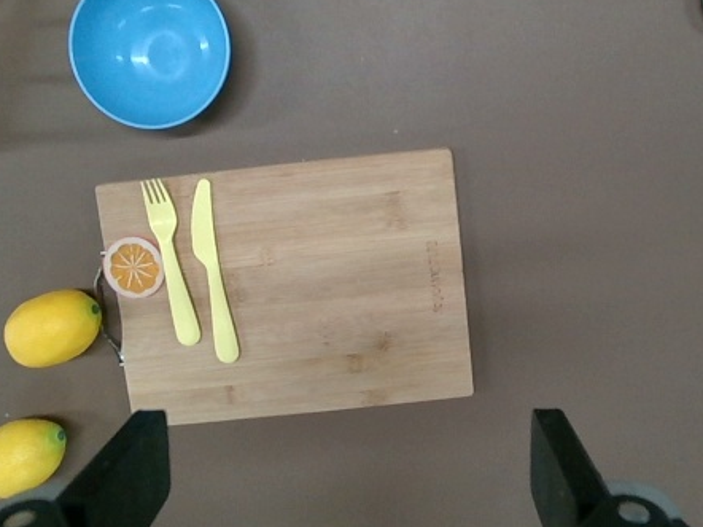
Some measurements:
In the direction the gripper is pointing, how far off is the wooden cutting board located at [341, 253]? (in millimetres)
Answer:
408 mm.
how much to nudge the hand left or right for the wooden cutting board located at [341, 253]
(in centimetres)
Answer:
I'd say 3.6 cm left.
